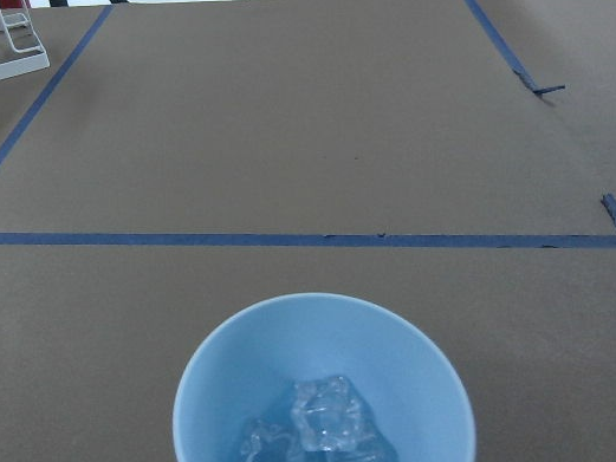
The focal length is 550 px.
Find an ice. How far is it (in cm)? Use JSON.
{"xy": [329, 412], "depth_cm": 18.5}
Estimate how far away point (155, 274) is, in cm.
30.4
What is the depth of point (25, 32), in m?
0.583
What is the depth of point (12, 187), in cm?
37.5
